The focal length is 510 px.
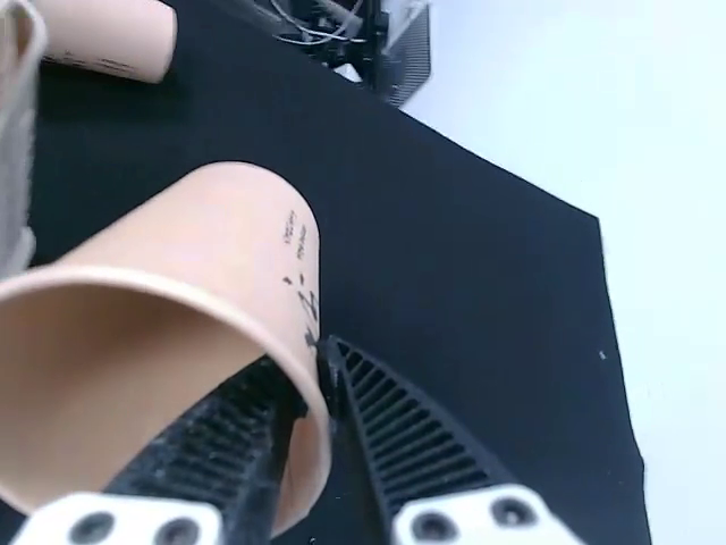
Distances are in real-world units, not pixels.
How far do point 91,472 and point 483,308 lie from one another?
14.78 inches

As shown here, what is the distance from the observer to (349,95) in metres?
0.481

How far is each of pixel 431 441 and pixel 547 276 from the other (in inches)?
18.55

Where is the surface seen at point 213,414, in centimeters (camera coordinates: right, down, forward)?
(-2.8, 2.9, 10.0)

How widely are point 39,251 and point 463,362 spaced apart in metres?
0.313

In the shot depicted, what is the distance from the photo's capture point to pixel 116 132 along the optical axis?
347mm

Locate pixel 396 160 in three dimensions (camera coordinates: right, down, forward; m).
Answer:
(0.037, -0.099, 0.480)

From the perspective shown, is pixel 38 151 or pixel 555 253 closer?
pixel 38 151

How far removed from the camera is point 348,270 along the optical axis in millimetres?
402

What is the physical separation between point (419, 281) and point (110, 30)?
28.4 cm

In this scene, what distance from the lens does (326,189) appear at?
0.423 m

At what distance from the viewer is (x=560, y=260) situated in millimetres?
551

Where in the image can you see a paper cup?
[171,308]

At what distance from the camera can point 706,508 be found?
51.6 centimetres

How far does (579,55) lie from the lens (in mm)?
761

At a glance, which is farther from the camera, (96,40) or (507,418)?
(507,418)

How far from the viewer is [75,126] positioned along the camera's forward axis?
1.095 feet
